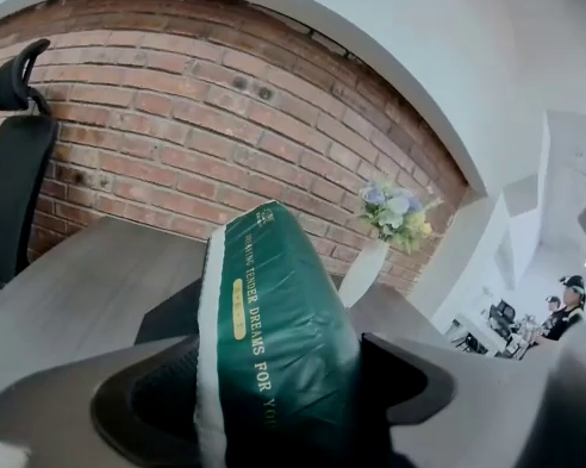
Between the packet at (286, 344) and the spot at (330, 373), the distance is 24 millimeters.
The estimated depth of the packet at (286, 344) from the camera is 75 millimeters.
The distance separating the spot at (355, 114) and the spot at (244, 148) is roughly 342 millimeters.
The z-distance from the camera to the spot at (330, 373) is 65 millimeters.
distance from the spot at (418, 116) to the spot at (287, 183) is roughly 565 millimeters
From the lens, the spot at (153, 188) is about 394 millimeters away.
